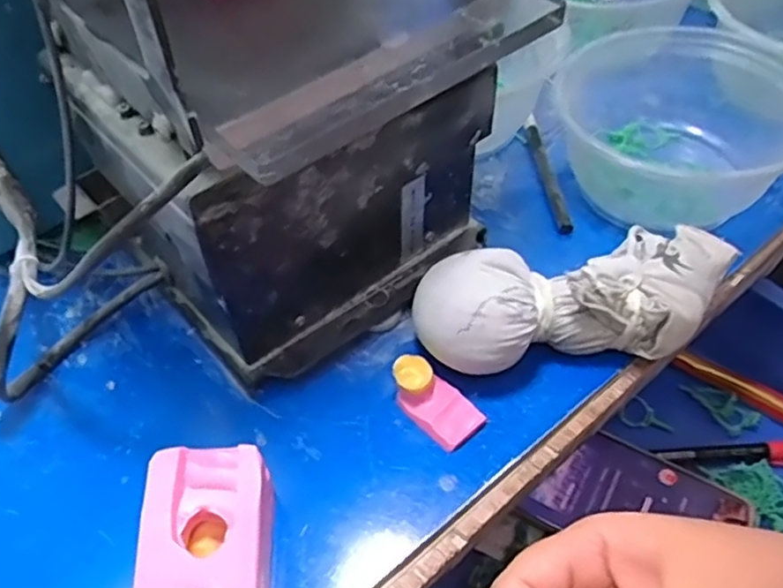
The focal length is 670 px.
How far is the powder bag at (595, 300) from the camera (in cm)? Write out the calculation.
Edge pixels: (410, 312), (718, 289)
True span ≈ 14.6 cm
Span in pixels = √((718 − 410)² + (312 − 289)²) = 309 px
Depth = focal length × true span ÷ span in pixels = 670 × 14.6 ÷ 309 = 31.7 cm
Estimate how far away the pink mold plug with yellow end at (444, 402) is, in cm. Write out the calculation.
Edge pixels: (393, 363), (471, 437)
True span ≈ 4.9 cm
Span in pixels = √((471 − 393)² + (437 − 363)²) = 108 px
Depth = focal length × true span ÷ span in pixels = 670 × 4.9 ÷ 108 = 30.4 cm
